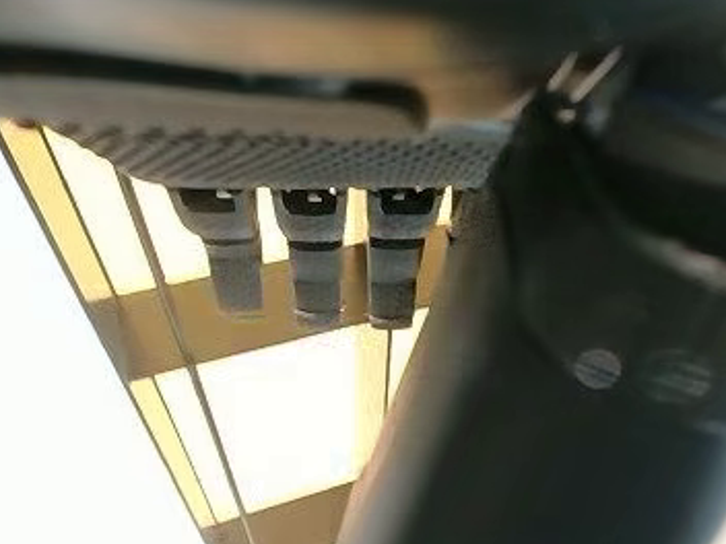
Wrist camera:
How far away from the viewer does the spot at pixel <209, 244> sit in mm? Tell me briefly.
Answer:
Approximately 138 mm.
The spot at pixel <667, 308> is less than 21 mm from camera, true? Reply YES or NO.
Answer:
NO
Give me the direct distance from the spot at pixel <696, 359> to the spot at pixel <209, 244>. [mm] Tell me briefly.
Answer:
approx 106 mm
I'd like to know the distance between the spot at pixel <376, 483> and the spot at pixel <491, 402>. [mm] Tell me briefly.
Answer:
About 20 mm apart.
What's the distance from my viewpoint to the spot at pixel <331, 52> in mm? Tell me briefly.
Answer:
Roughly 56 mm from the viewpoint.
